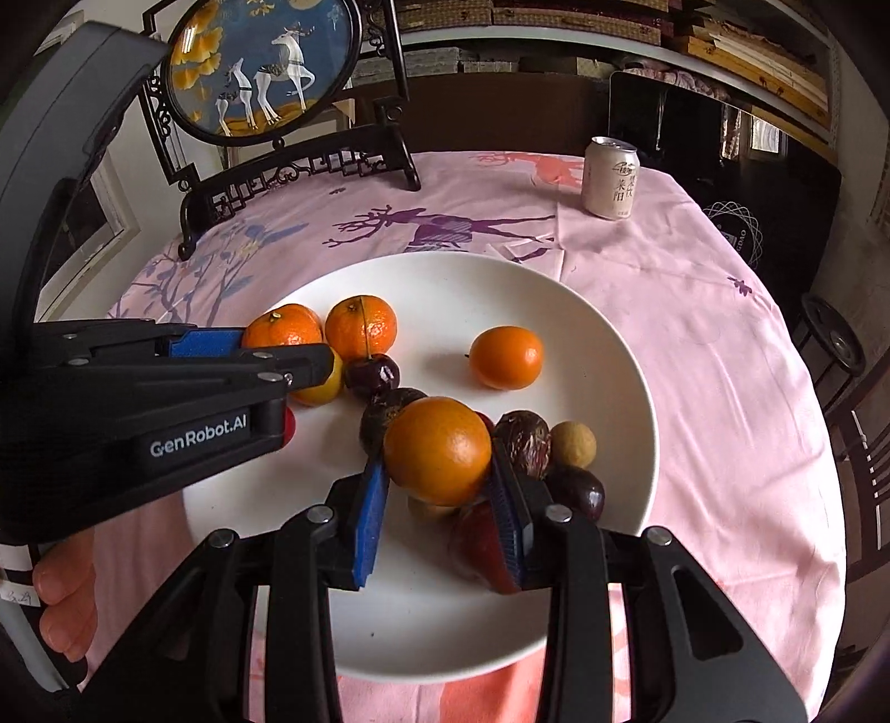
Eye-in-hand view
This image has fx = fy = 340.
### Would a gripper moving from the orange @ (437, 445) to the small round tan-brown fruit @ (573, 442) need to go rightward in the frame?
Yes

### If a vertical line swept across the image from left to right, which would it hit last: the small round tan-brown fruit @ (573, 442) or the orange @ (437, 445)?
The small round tan-brown fruit

